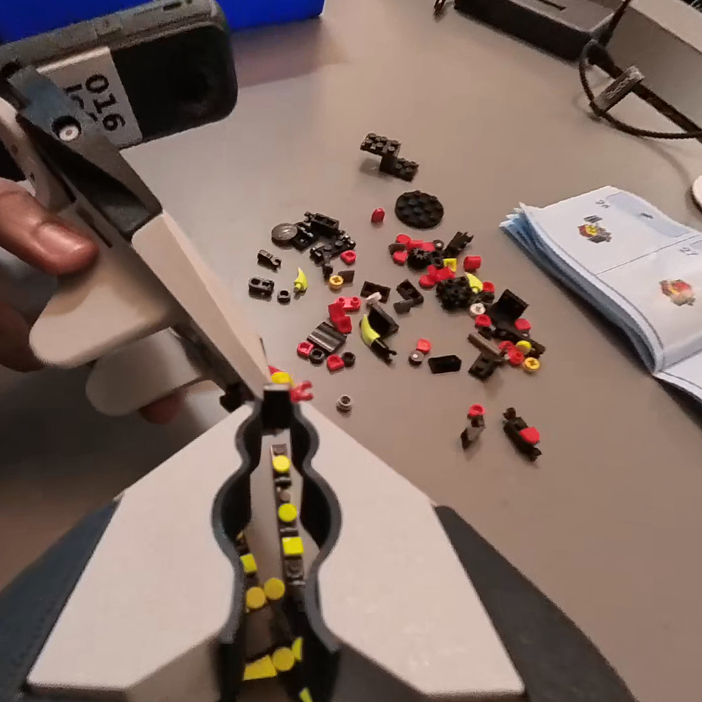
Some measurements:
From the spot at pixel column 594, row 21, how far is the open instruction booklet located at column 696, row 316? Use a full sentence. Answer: The segment joining the spot at pixel column 594, row 21 and the open instruction booklet located at column 696, row 316 has a length of 0.323 meters.
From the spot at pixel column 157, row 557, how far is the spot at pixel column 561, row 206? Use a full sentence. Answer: The segment joining the spot at pixel column 157, row 557 and the spot at pixel column 561, row 206 has a length of 0.372 meters.
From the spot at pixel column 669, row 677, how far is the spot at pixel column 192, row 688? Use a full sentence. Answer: The segment joining the spot at pixel column 669, row 677 and the spot at pixel column 192, row 688 has a length of 0.229 meters.
